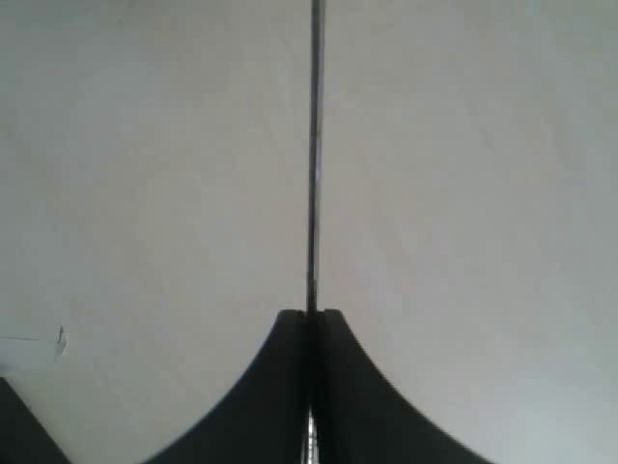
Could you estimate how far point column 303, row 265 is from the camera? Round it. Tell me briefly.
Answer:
Somewhere near 23 cm.
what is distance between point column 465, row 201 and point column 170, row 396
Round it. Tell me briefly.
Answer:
Estimated: 17 cm.
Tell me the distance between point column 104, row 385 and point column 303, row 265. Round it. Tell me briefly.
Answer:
12 cm
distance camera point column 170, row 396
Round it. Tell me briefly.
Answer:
Approximately 24 cm.
